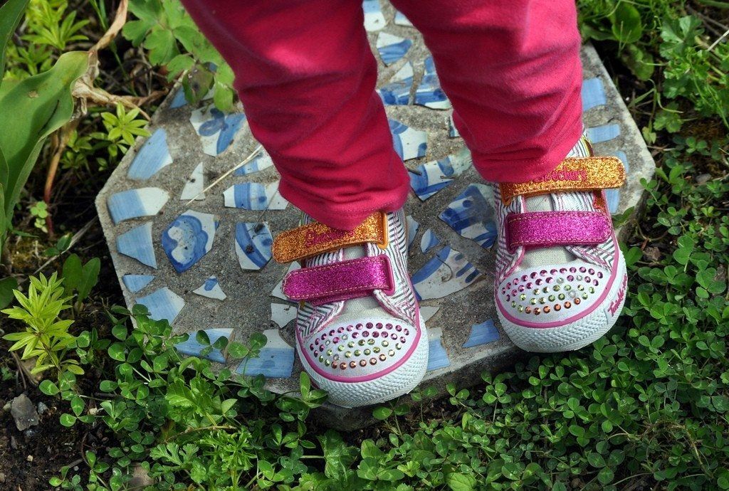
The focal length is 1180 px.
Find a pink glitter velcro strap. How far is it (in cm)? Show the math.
Location: (339, 280)
Edges: (283, 289), (391, 272)
Apparent size = sqrt((391 - 283)**2 + (289 - 272)**2) = 109 px
Real size ~ 5.9 cm
Distance = focal length * real size / apparent size = 1180 * 5.9 / 109 = 63.9 cm
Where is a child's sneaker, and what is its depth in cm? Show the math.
Location: (559, 255)
Edges: (548, 351), (583, 136)
Apparent size = sqrt((583 - 548)**2 + (351 - 136)**2) = 218 px
Real size ~ 11.5 cm
Distance = focal length * real size / apparent size = 1180 * 11.5 / 218 = 62.2 cm
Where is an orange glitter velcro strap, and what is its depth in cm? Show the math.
Location: (572, 177)
Edges: (502, 191), (624, 168)
Apparent size = sqrt((624 - 502)**2 + (191 - 168)**2) = 124 px
Real size ~ 6.7 cm
Distance = focal length * real size / apparent size = 1180 * 6.7 / 124 = 63.8 cm
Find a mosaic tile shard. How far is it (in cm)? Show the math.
Location: (444, 275)
Edges: (415, 288), (470, 263)
Apparent size = sqrt((470 - 415)**2 + (288 - 263)**2) = 60 px
Real size ~ 3.5 cm
Distance = focal length * real size / apparent size = 1180 * 3.5 / 60 = 68.8 cm
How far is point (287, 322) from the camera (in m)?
0.68
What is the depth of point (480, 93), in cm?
55.4
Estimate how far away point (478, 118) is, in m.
0.57
